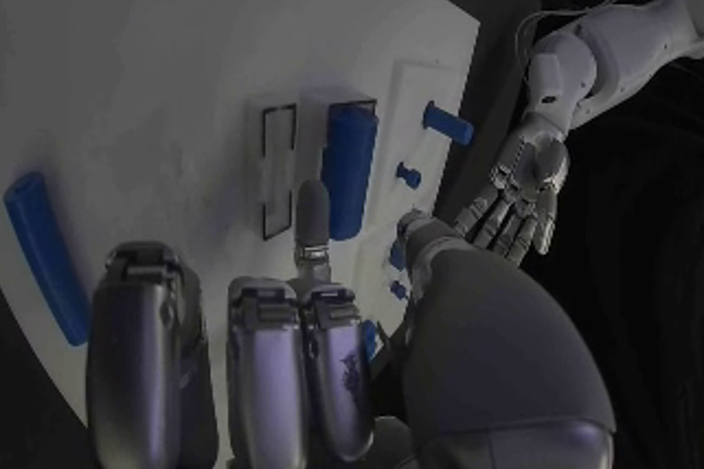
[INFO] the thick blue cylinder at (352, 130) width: 2.7 cm.
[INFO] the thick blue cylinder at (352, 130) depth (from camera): 15.6 cm.
